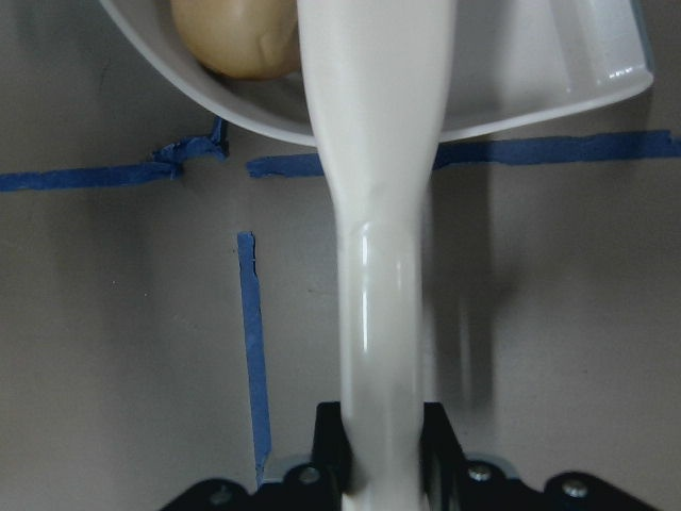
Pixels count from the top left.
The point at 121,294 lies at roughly 26.3 cm from the camera.
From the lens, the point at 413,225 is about 14.0 cm away.
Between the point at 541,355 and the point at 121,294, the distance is 20.9 cm.
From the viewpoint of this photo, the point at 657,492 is 20.4 cm away.
